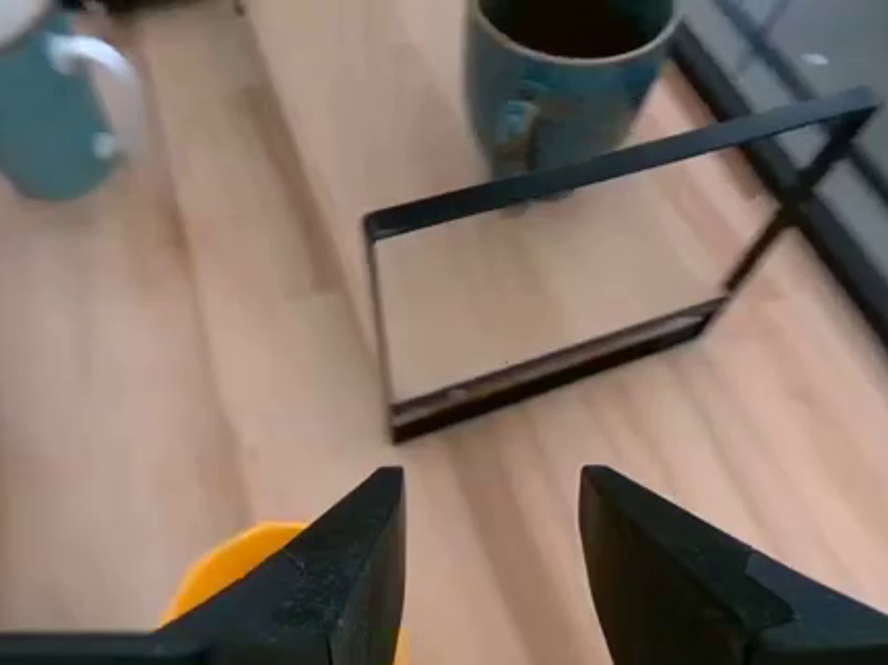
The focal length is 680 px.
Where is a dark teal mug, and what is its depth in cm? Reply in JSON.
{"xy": [554, 122], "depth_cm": 31.7}
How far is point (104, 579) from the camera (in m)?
0.34
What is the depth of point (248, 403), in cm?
38.9
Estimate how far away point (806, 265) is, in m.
0.44
